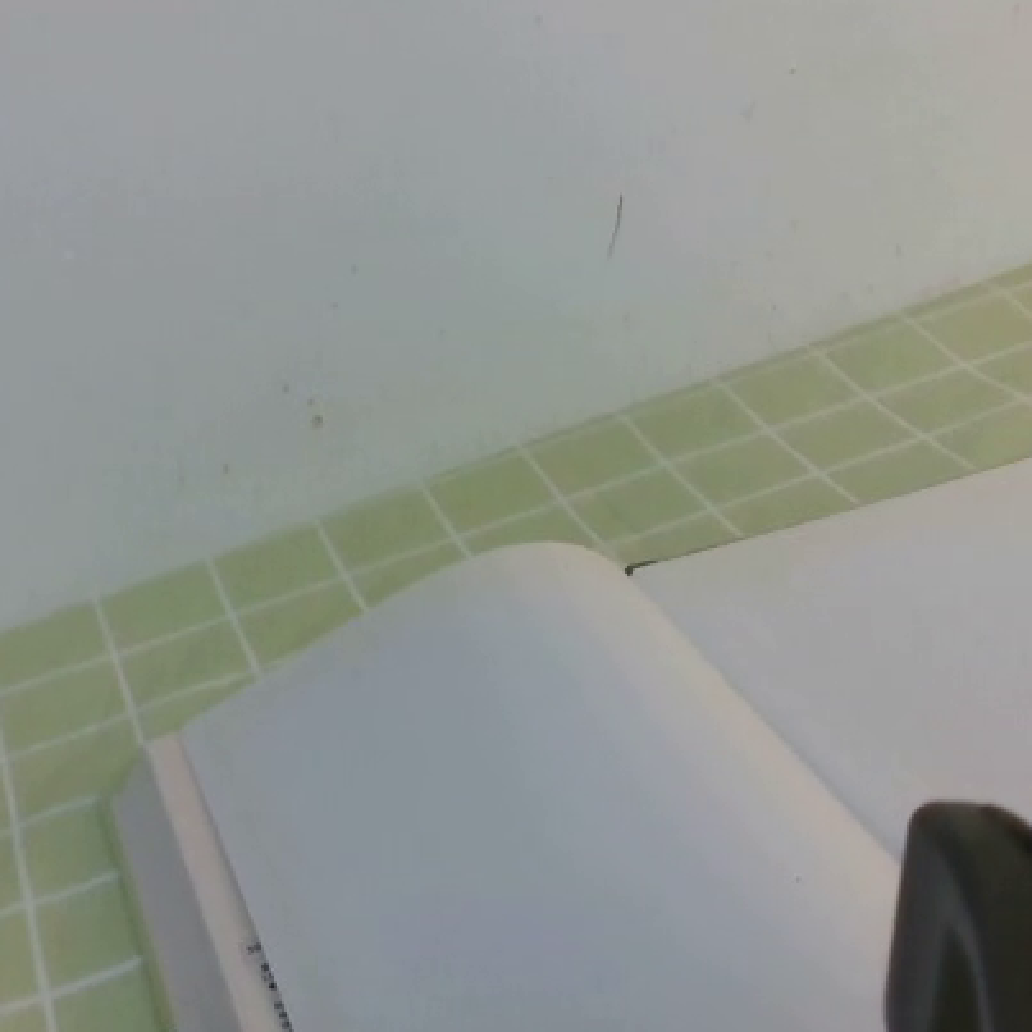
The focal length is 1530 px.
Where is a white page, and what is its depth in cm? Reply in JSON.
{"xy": [549, 887], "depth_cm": 43.7}
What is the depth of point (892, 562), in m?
0.562
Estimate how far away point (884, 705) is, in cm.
49.4
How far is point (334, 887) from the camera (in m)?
0.455
